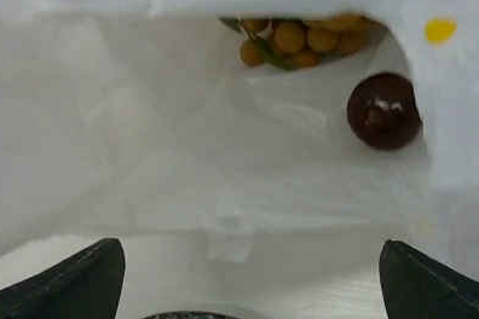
Counting pixel columns from the left edge, does the maroon ball come before the middle column? Return JSON.
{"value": "no"}

To get the maroon ball more centred, should the arm rotate the camera a bit right? Return JSON.
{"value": "yes"}

